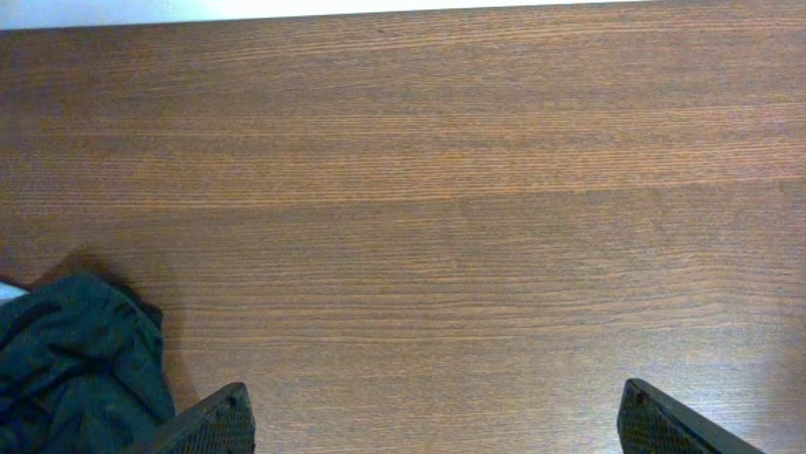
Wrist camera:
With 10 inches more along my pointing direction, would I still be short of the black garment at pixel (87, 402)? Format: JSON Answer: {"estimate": false}
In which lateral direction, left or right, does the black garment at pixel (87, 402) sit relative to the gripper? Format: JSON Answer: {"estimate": "left"}
